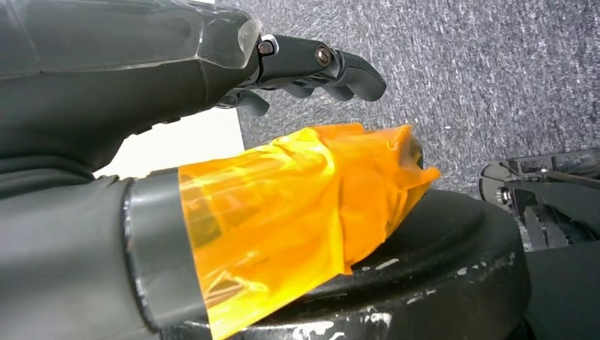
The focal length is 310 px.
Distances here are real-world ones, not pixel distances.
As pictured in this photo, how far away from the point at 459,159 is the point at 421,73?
173 millimetres

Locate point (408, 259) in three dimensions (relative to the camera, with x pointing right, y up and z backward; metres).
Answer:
(0.021, -0.017, -0.059)

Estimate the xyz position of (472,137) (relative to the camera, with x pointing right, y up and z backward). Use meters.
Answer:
(0.288, 0.059, -0.510)

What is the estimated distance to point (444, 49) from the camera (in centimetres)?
52.8

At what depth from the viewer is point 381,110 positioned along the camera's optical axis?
0.641 metres

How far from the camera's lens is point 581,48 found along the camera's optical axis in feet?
1.298

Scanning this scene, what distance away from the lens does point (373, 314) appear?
51mm

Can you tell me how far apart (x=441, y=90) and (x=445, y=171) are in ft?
0.478

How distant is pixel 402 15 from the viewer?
578 millimetres

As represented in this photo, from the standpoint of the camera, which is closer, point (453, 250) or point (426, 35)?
point (453, 250)

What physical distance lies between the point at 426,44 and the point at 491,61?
119mm

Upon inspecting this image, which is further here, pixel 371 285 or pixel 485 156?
pixel 485 156

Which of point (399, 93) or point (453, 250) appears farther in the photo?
point (399, 93)

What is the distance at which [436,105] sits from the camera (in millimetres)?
552

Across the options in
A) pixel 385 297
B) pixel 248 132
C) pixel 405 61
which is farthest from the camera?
pixel 248 132

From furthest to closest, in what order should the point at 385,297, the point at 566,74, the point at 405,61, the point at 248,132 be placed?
the point at 248,132
the point at 405,61
the point at 566,74
the point at 385,297

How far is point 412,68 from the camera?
1.894 feet

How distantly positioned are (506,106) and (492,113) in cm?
2.1

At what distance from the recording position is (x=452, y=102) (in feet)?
1.735

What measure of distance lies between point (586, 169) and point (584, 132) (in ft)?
0.175

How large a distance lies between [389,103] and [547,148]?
10.96 inches

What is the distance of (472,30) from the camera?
0.489 meters

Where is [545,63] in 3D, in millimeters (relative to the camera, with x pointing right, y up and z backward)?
(344, 152, -424)
